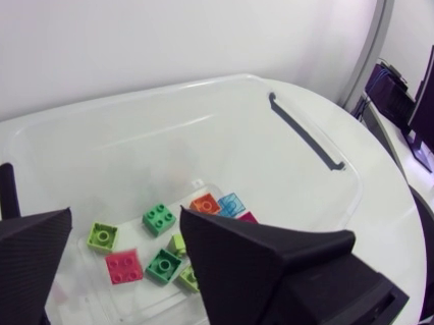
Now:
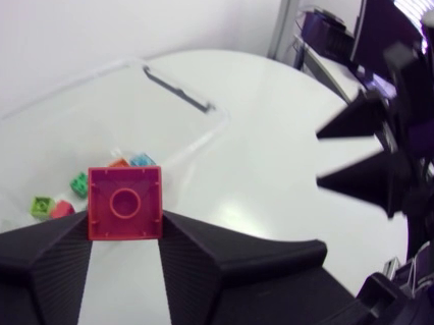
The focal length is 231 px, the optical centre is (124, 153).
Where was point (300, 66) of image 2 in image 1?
[357, 117]
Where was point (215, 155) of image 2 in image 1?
[296, 207]
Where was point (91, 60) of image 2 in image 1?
[173, 64]
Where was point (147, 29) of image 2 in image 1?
[236, 45]
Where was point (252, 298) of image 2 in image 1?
on the gripper
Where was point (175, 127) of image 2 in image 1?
[287, 175]
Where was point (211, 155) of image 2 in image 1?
[293, 206]
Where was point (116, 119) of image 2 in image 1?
[215, 146]
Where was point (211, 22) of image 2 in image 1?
[292, 54]
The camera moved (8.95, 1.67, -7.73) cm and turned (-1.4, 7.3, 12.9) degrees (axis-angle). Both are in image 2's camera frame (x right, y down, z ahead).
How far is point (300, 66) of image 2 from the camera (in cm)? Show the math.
Same point in image 1: (357, 117)
Lens distortion: too large to triangulate
Depth by eye ≈ 103.2 cm
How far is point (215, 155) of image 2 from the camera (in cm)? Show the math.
Same point in image 1: (296, 207)
Lens distortion: too large to triangulate
Depth by eye ≈ 41.9 cm
